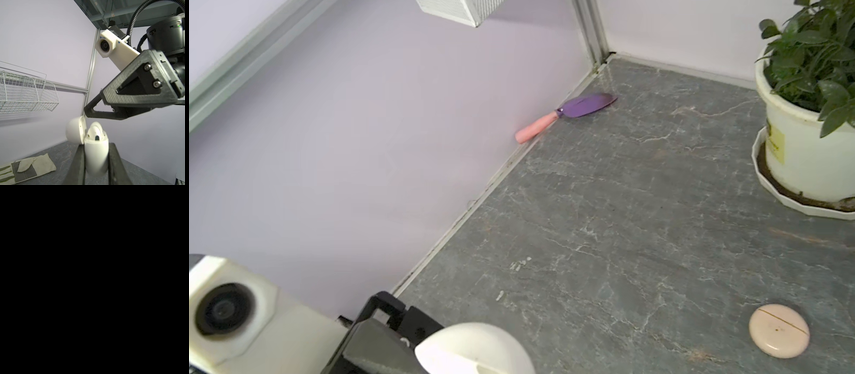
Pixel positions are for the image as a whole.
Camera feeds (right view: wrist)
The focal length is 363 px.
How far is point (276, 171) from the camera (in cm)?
50.7
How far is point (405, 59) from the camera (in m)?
0.557
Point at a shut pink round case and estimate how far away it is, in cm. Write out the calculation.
Location: (780, 330)
Edge pixels: (767, 354), (791, 308)
Size in pixels = √((791 - 767)² + (354 - 308)²) = 52 px
Real size ≈ 4.9 cm
Distance = focal length × real size / size in pixels = 363 × 4.9 / 52 = 34.2 cm
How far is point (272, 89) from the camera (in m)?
0.470
